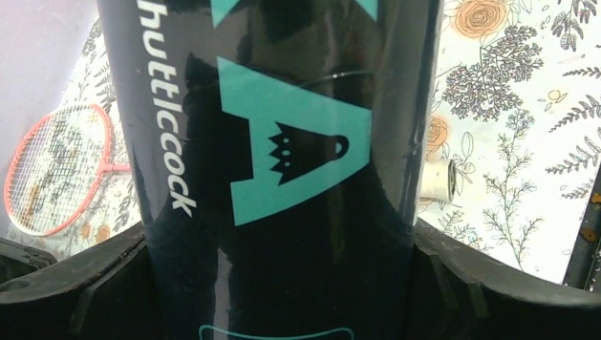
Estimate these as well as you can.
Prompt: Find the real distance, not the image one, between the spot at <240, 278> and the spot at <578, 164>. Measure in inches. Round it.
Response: 11 inches

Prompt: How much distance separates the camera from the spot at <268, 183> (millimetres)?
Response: 67 millimetres

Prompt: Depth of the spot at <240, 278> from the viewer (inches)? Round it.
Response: 3 inches

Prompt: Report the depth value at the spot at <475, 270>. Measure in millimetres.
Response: 85 millimetres

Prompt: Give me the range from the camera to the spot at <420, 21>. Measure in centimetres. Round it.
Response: 6 centimetres

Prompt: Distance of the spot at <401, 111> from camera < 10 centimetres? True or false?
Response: True

